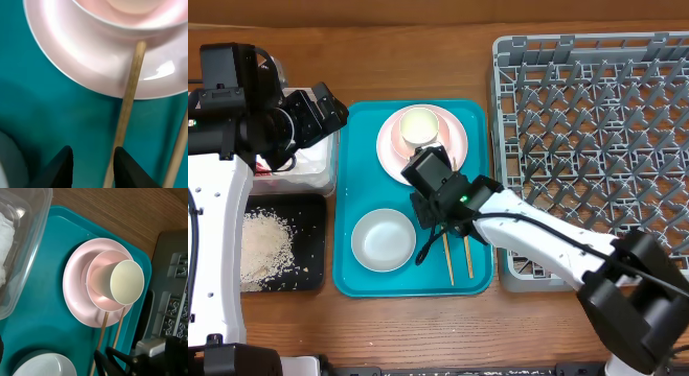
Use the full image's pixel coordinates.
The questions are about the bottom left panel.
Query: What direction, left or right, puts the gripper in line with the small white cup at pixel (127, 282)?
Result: right
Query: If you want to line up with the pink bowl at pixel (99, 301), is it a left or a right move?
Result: right
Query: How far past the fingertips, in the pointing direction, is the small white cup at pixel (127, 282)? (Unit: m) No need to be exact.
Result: 0.19
